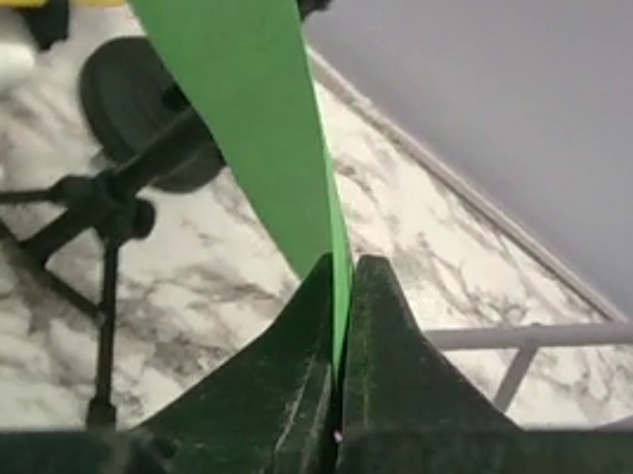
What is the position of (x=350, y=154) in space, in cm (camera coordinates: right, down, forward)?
(2.9, -6.9, 77.1)

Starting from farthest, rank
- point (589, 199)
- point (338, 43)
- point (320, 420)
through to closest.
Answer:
1. point (589, 199)
2. point (338, 43)
3. point (320, 420)

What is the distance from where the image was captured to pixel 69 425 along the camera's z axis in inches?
19.05

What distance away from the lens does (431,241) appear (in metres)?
0.801

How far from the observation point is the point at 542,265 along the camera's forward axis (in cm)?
93.1

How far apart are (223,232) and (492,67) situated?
311 mm

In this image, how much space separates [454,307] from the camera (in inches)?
30.73

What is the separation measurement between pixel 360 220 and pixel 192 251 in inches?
7.25

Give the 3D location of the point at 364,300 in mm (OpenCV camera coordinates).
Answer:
(7, 8, 122)

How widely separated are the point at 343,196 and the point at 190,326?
0.693 feet

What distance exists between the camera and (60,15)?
54.7cm

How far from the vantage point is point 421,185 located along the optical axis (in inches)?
32.59

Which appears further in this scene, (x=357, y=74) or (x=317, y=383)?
(x=357, y=74)

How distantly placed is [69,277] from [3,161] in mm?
73

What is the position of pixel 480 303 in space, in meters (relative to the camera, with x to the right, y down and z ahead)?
(0.146, 0.058, 0.816)

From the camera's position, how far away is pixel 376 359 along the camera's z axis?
0.100 metres

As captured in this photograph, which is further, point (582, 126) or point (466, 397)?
point (582, 126)

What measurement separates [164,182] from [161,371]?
121 mm

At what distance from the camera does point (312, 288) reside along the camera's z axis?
12.8 cm

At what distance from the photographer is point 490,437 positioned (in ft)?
0.114

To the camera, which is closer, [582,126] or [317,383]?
[317,383]

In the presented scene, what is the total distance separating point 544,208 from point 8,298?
1.913ft

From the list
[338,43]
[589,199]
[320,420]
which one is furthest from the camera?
[589,199]
